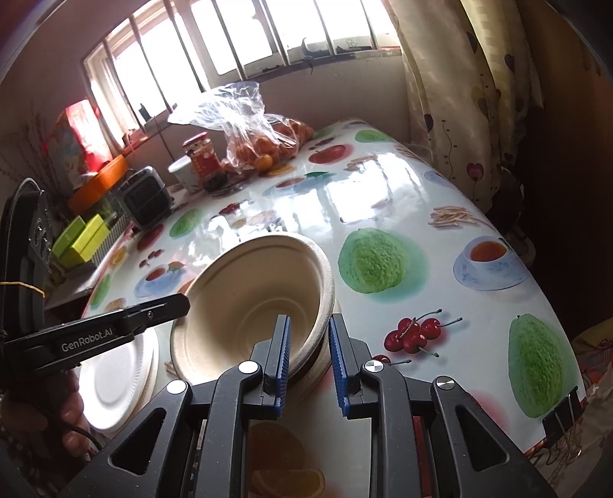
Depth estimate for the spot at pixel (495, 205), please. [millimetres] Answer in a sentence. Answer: I'd say 481 mm.
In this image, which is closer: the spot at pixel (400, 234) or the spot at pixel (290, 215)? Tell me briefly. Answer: The spot at pixel (400, 234), I think.
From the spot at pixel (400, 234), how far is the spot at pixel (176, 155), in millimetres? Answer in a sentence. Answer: The distance is about 799 mm.
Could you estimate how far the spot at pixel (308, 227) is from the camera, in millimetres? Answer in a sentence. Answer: It's roughly 304 mm from the lens.
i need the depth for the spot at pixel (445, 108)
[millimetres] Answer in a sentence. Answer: The camera is 358 mm from the spot at pixel (445, 108).
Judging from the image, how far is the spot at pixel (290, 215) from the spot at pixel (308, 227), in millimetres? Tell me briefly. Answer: Somewhere around 46 mm.
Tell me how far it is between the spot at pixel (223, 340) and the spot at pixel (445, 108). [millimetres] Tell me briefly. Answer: 562 mm
